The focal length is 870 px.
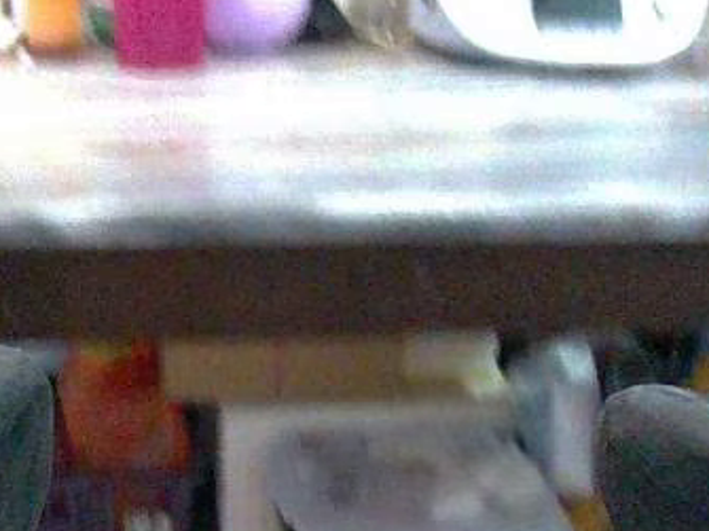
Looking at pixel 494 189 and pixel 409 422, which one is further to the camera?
pixel 409 422

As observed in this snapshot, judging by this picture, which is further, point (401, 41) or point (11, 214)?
point (401, 41)

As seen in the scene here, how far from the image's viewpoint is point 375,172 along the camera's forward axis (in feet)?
1.727

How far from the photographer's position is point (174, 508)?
3.502 ft

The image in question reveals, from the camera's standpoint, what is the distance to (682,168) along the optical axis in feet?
1.928

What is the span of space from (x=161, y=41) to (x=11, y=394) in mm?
734

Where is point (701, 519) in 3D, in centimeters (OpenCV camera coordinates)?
(3.3, 2.4, 8.4)

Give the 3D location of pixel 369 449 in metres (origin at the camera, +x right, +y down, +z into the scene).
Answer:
(0.016, 0.214, 0.994)

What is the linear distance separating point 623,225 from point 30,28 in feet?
1.863

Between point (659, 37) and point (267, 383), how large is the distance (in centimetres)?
55.0

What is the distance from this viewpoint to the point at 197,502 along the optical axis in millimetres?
1093

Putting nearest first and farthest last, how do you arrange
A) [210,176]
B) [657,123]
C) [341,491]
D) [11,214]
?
[11,214], [210,176], [657,123], [341,491]

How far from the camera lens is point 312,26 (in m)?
0.978

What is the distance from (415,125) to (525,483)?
48.3 cm

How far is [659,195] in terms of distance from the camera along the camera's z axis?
526 mm

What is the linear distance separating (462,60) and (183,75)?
29.0 cm

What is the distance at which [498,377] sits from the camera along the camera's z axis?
1.114 metres

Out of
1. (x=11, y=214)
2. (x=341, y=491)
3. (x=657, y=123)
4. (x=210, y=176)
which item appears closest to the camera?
(x=11, y=214)

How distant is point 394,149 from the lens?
578mm

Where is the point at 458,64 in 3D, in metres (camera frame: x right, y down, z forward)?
(0.099, -0.195, 0.880)

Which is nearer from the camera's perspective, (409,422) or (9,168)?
(9,168)

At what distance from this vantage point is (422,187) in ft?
1.663

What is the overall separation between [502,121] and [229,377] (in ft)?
1.594
